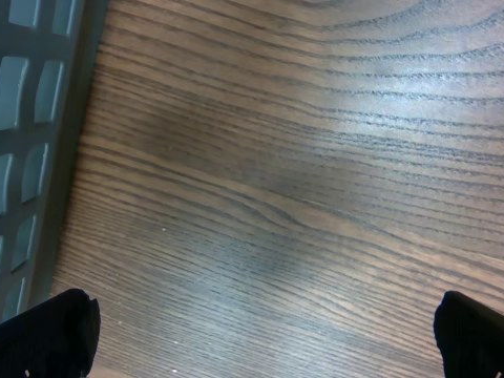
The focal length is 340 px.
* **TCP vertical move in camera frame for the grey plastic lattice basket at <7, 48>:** Up.
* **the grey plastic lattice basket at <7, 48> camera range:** 107 mm.
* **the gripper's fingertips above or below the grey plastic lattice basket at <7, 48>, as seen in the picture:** Below.
